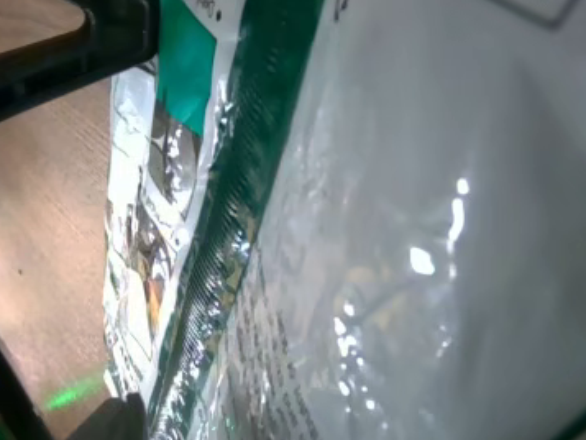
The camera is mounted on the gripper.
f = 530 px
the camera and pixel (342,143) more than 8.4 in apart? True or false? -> false
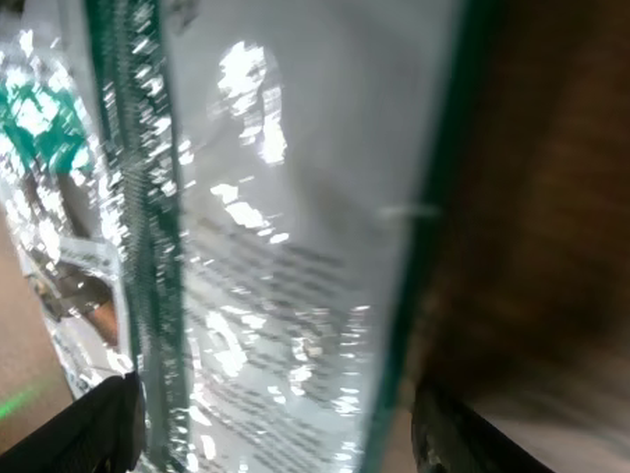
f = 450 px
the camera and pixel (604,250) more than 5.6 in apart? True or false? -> false
